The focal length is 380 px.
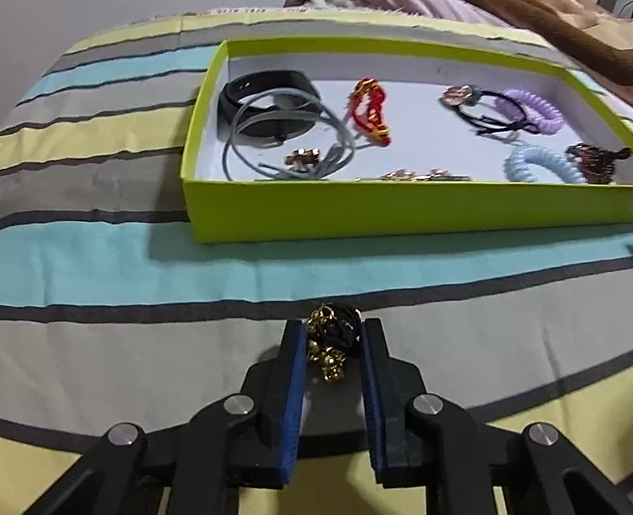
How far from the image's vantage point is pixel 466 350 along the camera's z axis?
0.437ft

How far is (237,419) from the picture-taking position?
0.076m

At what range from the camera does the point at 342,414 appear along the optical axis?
0.119 meters

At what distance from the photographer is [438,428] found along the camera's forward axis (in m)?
0.071

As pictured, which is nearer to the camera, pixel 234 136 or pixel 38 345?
pixel 38 345

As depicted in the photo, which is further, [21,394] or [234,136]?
[234,136]

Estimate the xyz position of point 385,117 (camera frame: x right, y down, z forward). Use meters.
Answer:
(0.042, -0.086, 0.220)

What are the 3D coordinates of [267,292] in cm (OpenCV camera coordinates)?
(-1.9, 1.3, 14.5)

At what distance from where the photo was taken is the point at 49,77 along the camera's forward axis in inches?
10.37

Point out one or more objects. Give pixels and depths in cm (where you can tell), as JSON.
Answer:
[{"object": "striped bedspread", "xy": [89, 253], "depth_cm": 15.0}, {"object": "black band", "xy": [269, 97]}, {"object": "lilac coil tie", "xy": [532, 110]}, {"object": "red knotted bracelet", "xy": [371, 110]}, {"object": "dark bead bracelet", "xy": [597, 163]}, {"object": "green tray", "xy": [424, 212], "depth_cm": 15.2}]

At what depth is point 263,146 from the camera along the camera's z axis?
7.67 inches

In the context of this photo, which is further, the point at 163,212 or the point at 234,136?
the point at 234,136

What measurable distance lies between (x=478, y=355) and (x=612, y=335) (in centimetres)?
7.6

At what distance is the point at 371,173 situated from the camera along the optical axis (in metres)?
0.185

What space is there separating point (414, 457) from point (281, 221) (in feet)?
0.337

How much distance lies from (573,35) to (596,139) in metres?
0.483

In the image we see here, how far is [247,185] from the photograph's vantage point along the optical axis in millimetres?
133

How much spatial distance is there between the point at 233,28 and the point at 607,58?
2.139 ft
